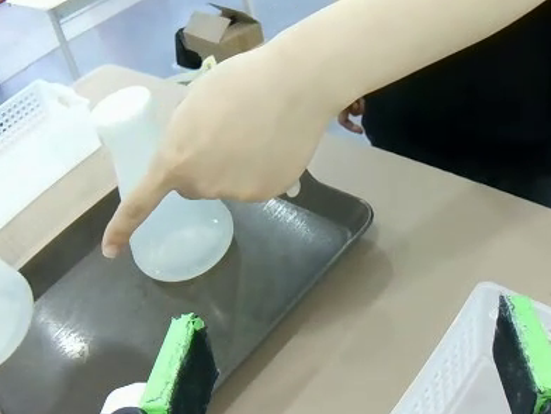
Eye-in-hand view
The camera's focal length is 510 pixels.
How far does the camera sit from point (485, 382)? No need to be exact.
around 34 cm
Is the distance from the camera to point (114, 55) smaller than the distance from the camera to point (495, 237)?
no
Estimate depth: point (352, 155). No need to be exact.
around 56 cm
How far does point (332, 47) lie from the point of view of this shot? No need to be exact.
around 27 cm
